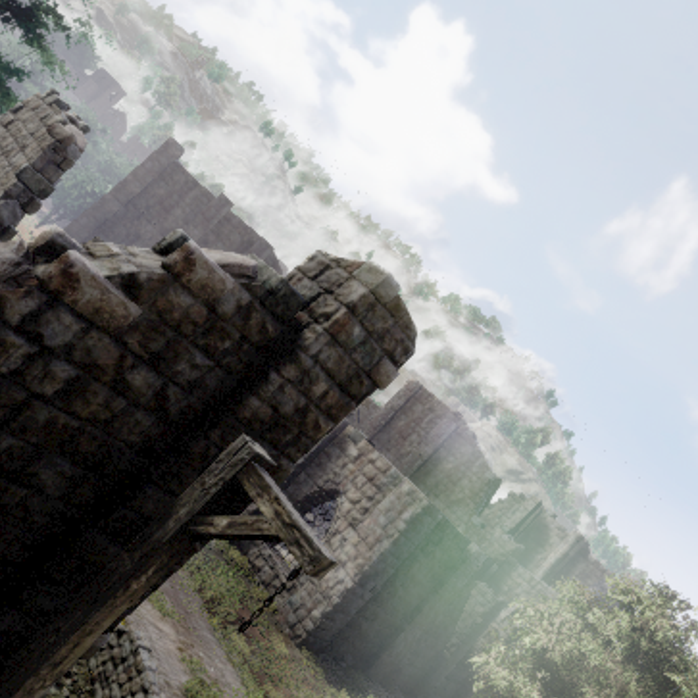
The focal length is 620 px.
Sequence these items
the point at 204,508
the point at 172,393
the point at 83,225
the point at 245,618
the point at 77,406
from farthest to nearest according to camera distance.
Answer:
1. the point at 83,225
2. the point at 245,618
3. the point at 172,393
4. the point at 77,406
5. the point at 204,508

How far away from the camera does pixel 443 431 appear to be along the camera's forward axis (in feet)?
144

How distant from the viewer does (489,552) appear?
37429 mm

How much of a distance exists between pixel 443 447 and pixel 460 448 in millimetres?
1366

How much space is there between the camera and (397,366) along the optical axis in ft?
26.7

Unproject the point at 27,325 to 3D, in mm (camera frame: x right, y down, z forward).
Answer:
(-2734, -189, 5966)

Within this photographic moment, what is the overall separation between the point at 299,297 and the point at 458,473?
3683 centimetres

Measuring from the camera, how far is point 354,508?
20.8 m

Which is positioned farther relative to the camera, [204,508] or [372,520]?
[372,520]

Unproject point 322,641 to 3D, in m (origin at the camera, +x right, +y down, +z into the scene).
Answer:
(-0.72, 9.13, 19.35)

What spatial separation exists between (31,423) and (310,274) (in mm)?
3422

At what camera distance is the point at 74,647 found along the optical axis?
17.9ft

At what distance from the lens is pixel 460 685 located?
29121 millimetres

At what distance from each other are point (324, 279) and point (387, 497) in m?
13.5

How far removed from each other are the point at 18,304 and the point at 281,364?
258cm

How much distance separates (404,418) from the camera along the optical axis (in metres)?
46.8

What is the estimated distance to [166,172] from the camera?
48580mm

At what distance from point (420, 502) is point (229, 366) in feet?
44.0

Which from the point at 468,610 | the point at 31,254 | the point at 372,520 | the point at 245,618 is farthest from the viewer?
the point at 468,610

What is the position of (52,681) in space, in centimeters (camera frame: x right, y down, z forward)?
(-239, 276, 552)

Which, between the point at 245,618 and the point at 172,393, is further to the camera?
the point at 245,618

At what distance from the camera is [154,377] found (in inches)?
269

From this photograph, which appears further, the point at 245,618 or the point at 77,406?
the point at 245,618
